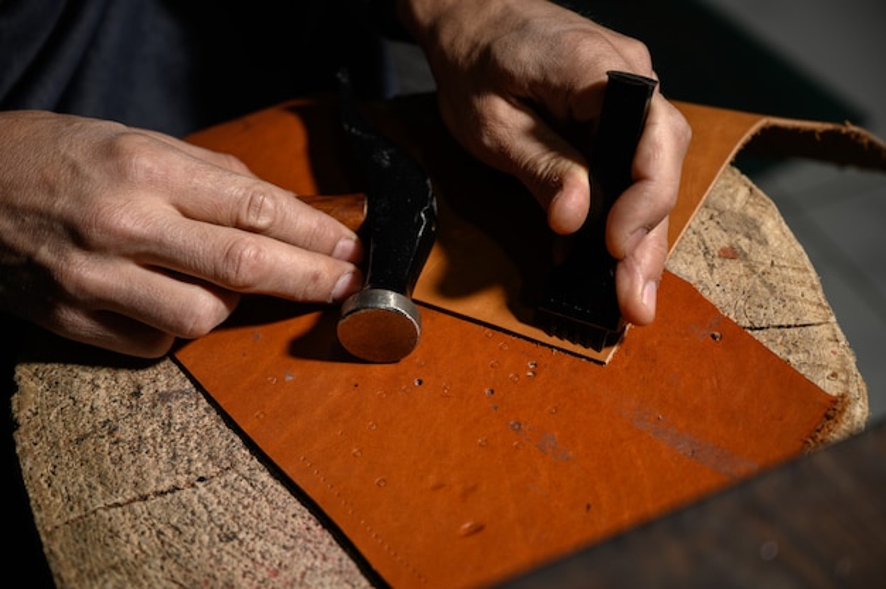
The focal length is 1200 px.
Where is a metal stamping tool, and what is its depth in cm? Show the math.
Location: (589, 255)
Edge pixels: (575, 343), (631, 74)
Size in pixels = √((631 - 575)² + (343 - 74)²) = 275 px
Physical size ≈ 10.4 cm
Distance = focal length × physical size / size in pixels = 1200 × 10.4 / 275 = 45.4 cm
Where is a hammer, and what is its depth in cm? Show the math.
Location: (387, 244)
Edge pixels: (344, 74), (389, 360)
Size in pixels = √((389 - 344)² + (360 - 74)²) = 290 px
Physical size ≈ 11.4 cm
Distance = focal length × physical size / size in pixels = 1200 × 11.4 / 290 = 47.2 cm
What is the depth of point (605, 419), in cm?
43.4
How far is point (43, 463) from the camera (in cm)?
43.8
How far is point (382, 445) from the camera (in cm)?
43.1
